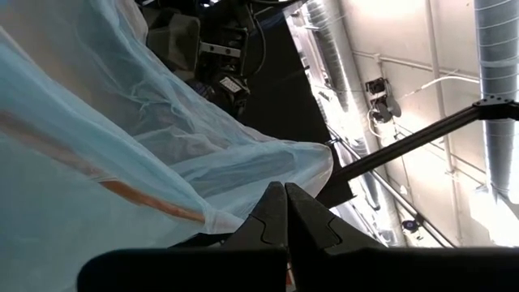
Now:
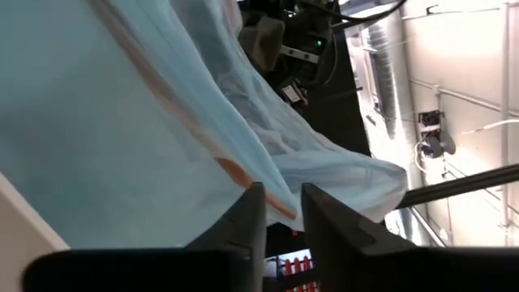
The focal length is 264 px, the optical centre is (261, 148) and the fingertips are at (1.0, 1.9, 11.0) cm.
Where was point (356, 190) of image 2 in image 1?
[284, 177]
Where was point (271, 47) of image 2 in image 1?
[188, 46]
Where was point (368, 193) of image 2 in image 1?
[296, 178]
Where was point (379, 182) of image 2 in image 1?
[305, 165]
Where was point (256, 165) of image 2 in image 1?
[150, 179]
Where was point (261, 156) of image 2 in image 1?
[152, 169]
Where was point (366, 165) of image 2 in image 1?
[291, 150]
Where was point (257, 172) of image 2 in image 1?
[152, 185]
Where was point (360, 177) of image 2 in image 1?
[287, 163]
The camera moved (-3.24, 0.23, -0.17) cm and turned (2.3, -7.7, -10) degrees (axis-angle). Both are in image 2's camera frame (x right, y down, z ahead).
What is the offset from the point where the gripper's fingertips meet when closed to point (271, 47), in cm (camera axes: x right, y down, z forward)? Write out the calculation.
Same point in image 1: (188, 46)
Lens distortion: small
Corrected for the turn = (188, 46) rotated by (-2.3, 7.7, 10) degrees = (243, 52)
Parallax in x = 243 - 271 = -28 px
Pixels from centre = 243 - 261 = -18 px
Depth = (focal length * move right - pixels from centre * move ahead) / parallax = (264 * (-3.24) - (-18) * (-0.17)) / (-28) = (-855.36 - 3.06) / (-28) = -858.42 / (-28) = 30.7 cm
Right of the camera = (x - centre x) * depth / focal length = (271 - 261) * 30.7 / 264 = 1.2 cm
Down from the camera = (y - centre y) * depth / focal length = (47 - 148) * 30.7 / 264 = -11.7 cm
From the fingertips = (right, down, depth) - fingertips = (1.2, -11.7, 30.7) - (1.0, 1.9, 11.0) = (0.2, -13.6, 19.7) cm
Between the fingers? no
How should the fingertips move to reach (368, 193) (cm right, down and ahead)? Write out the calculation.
Same point in image 1: (296, 178)
Lens distortion: small
Corrected for the turn = (296, 178) rotated by (-2.3, 7.7, 10) degrees = (326, 199)
Parallax in x = 326 - 368 = -42 px
Pixels from centre = 326 - 261 = 65 px
Depth = (focal length * move right - pixels from centre * move ahead) / parallax = (264 * (-3.24) - 65 * (-0.17)) / (-42) = (-855.36 - (-11.05)) / (-42) = -844.31 / (-42) = 20.1 cm
Right of the camera = (x - centre x) * depth / focal length = (368 - 261) * 20.1 / 264 = 8.1 cm
Down from the camera = (y - centre y) * depth / focal length = (193 - 148) * 20.1 / 264 = 3.4 cm
From the fingertips = (right, down, depth) - fingertips = (8.1, 3.4, 20.1) - (1.0, 1.9, 11.0) = (7.1, 1.5, 9.1) cm
Between the fingers? no
